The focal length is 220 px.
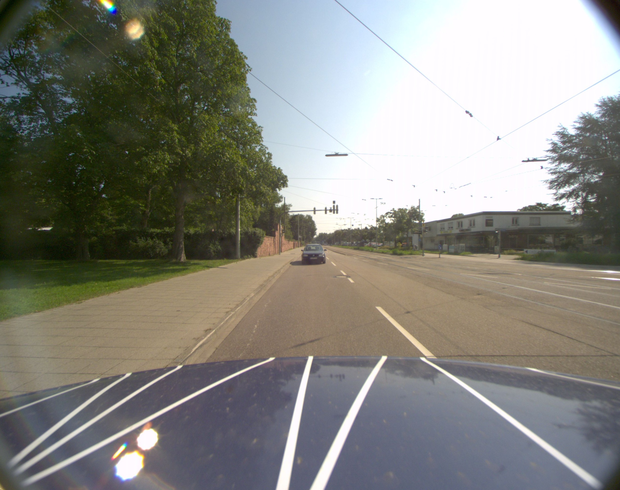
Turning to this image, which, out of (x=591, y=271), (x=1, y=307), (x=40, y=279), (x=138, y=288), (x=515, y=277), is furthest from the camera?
(x=591, y=271)

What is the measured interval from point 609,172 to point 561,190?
6390 mm

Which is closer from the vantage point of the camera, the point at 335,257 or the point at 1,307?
the point at 1,307

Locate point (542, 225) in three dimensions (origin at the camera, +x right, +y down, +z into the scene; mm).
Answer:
(33857, -3258, 31859)

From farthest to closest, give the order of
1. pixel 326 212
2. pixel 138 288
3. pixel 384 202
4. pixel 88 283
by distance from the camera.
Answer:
pixel 326 212, pixel 384 202, pixel 88 283, pixel 138 288

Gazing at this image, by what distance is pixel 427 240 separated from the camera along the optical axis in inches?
2314

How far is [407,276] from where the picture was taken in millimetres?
10356

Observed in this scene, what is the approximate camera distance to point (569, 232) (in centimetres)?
3238

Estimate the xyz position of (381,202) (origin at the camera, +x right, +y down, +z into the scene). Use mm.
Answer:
(6667, -4271, 20748)

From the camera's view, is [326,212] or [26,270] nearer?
[26,270]

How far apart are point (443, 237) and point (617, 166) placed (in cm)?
3038

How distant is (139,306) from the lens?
17.2ft

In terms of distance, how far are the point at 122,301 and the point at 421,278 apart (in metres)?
10.7

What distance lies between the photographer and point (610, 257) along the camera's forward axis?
1827 cm

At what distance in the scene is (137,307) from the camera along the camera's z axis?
520 cm

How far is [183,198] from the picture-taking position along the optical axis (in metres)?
14.2

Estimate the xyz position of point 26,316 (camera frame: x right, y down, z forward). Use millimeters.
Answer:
(-5798, 1398, 4431)

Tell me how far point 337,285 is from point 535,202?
2598 inches

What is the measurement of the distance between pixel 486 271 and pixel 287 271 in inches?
440

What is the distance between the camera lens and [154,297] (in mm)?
6025

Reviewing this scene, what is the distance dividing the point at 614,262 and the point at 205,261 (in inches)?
1282

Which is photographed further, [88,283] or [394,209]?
[394,209]

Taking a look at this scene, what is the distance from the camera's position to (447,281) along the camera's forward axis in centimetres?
926
